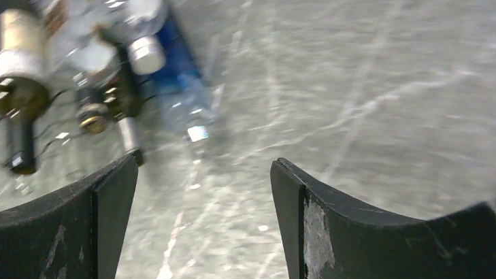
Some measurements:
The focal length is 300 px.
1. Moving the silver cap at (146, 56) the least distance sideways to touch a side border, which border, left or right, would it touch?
left
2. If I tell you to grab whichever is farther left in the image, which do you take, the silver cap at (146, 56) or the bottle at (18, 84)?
the bottle
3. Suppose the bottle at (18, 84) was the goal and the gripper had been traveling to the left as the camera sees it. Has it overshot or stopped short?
stopped short
